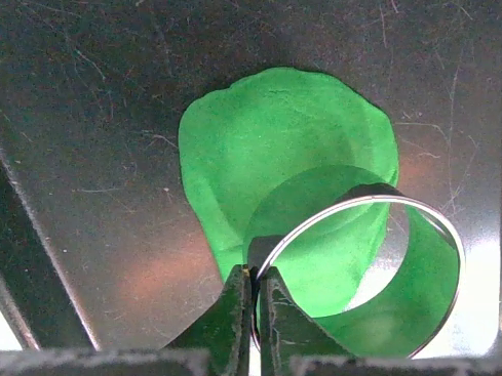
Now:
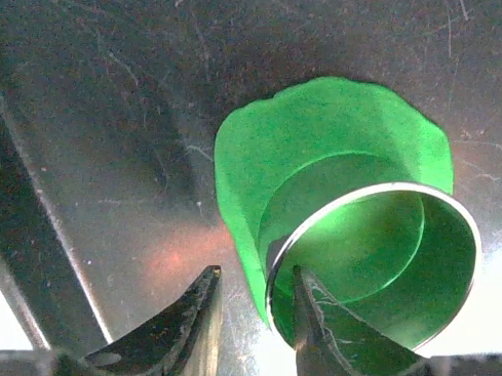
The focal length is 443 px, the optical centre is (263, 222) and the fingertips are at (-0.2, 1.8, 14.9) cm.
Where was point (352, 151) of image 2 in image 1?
[305, 135]
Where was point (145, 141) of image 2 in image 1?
[113, 132]
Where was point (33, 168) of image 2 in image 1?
[7, 161]
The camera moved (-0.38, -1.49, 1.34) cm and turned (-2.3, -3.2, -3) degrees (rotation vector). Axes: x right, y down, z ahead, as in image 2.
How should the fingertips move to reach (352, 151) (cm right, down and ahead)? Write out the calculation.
Same point in image 1: (305, 135)
Lens distortion: small
Without the rotation = (305, 135) rotated by (2.3, 3.2, 3) degrees = (336, 119)
Disparity in y = 119 - 151 = -32 px
Pixels from centre = 119 - 222 = -103 px
Depth = (focal length * move down - pixels from centre * move ahead) / disparity = (443 * (-1.49) - (-103) * 1.34) / (-32) = (-660.07 - (-138.02)) / (-32) = -522.05 / (-32) = 16.3 cm
Right of the camera = (x - centre x) * depth / focal length = (352 - 263) * 16.3 / 443 = 3.3 cm
Down from the camera = (y - centre y) * depth / focal length = (151 - 222) * 16.3 / 443 = -2.6 cm
Offset = (right, down, depth) - fingertips = (3.3, -2.6, 16.3) - (-0.2, 1.8, 14.9) = (3.5, -4.4, 1.4) cm
Between the fingers? no
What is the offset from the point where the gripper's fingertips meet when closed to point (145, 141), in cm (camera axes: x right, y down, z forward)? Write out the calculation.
Same point in image 1: (113, 132)
Lens distortion: small
Without the rotation = (113, 132) rotated by (2.3, 3.2, 3) degrees = (144, 108)
Disparity in y = 108 - 141 = -33 px
Pixels from centre = 108 - 222 = -114 px
Depth = (focal length * move down - pixels from centre * move ahead) / disparity = (443 * (-1.49) - (-114) * 1.34) / (-33) = (-660.07 - (-152.76)) / (-33) = -507.31 / (-33) = 15.4 cm
Right of the camera = (x - centre x) * depth / focal length = (145 - 263) * 15.4 / 443 = -4.1 cm
Down from the camera = (y - centre y) * depth / focal length = (141 - 222) * 15.4 / 443 = -2.8 cm
Offset = (right, down, depth) - fingertips = (-4.1, -2.8, 15.4) - (-0.2, 1.8, 14.9) = (-3.9, -4.6, 0.5) cm
Between the fingers? no
